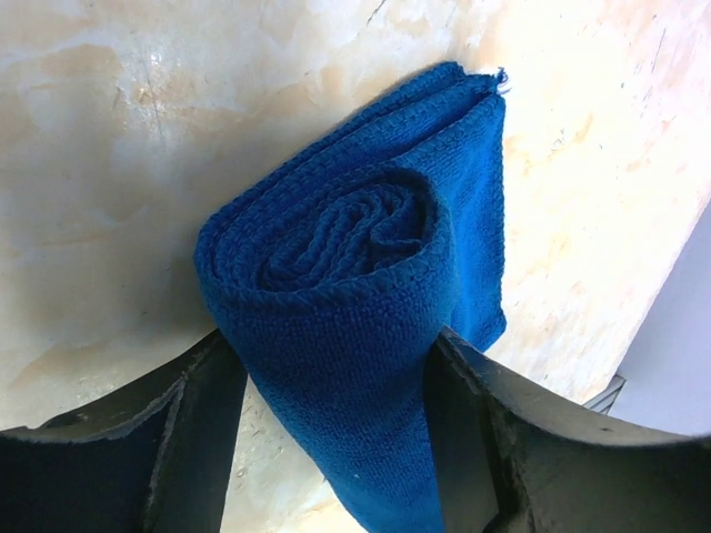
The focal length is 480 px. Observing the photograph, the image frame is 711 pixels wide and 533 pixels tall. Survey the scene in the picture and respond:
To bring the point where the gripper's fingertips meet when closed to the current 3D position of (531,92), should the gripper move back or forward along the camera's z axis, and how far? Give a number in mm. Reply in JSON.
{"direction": "forward", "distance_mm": 61}

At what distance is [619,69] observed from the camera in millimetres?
260

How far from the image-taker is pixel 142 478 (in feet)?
0.21

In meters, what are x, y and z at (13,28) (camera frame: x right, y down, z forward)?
(-0.061, -0.043, 0.082)

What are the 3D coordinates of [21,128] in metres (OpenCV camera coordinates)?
(-0.065, -0.027, 0.089)

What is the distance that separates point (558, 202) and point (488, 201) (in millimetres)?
103

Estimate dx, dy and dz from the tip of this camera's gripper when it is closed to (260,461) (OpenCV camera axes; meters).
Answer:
(-0.030, 0.059, 0.041)

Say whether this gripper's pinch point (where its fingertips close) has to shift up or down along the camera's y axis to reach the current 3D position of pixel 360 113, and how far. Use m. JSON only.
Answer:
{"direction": "up", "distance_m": 0.065}

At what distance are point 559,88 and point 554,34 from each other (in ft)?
0.09

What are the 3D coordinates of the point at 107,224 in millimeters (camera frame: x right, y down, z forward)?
(-58, -10, 108)

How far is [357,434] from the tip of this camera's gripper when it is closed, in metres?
0.03

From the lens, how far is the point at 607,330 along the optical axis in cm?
49.8

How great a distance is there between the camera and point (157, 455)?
0.233ft

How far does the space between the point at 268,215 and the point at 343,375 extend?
1.85 inches

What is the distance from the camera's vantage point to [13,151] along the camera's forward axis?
0.09 m

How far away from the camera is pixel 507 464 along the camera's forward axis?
0.245 ft

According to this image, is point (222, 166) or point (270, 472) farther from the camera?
point (270, 472)

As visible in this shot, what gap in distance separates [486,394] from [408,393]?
1.75 inches

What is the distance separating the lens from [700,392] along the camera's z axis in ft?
2.14

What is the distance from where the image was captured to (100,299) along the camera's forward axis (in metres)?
0.12

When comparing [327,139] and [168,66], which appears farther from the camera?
[327,139]

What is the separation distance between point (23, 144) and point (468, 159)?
13.3 centimetres

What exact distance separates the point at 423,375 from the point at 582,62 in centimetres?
18.1

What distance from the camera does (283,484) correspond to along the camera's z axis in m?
0.21

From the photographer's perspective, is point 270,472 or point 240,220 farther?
point 270,472

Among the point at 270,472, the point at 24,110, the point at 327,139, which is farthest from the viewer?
the point at 270,472

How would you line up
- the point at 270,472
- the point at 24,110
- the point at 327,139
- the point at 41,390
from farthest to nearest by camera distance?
the point at 270,472 > the point at 327,139 > the point at 41,390 > the point at 24,110
